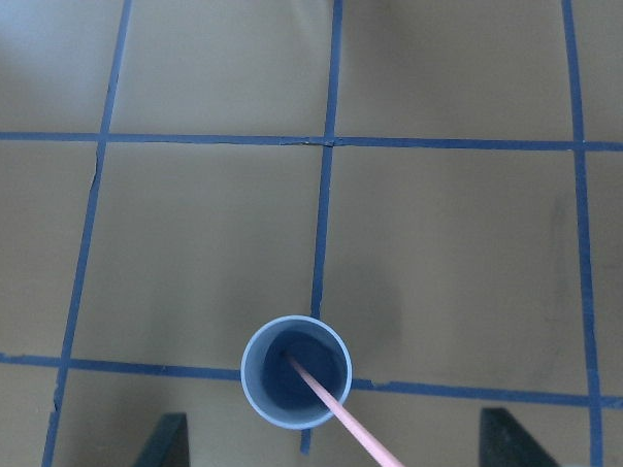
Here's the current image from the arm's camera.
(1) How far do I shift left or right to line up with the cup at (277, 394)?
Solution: Maybe 2.8 cm to the left.
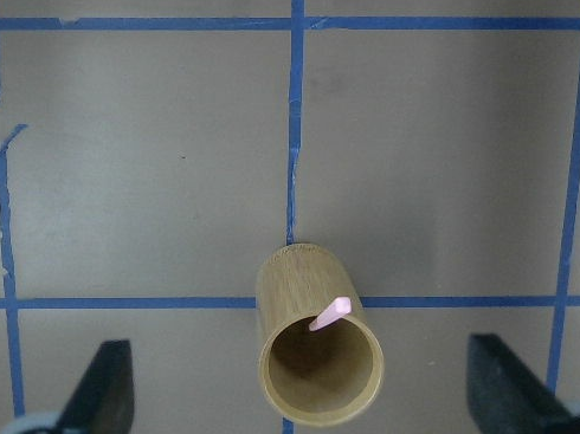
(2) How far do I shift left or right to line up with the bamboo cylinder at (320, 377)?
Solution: Maybe 3.4 cm to the right.
